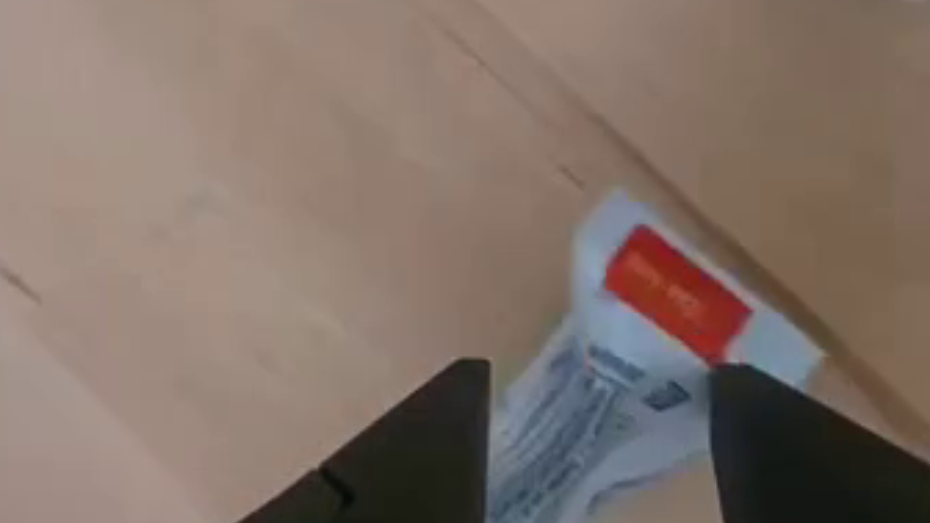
### Going 2cm along the direction the fingers point: short of the red label still? (yes/no)
no

### how far from the packet seen at (599,419) are the gripper tips right now
Give it in cm. Digits only.
0.5

